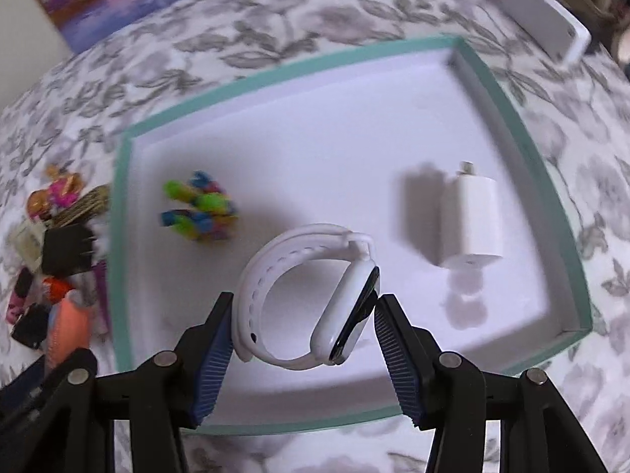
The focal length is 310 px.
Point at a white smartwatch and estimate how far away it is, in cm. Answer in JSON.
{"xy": [341, 323], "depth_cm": 10.0}
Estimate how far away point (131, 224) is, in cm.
21.8
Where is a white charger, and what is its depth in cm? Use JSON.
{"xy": [470, 200], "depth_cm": 13.9}
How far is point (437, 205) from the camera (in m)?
0.183
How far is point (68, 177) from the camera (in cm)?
24.2
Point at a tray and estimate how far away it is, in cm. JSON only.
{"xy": [353, 138], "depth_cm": 21.0}
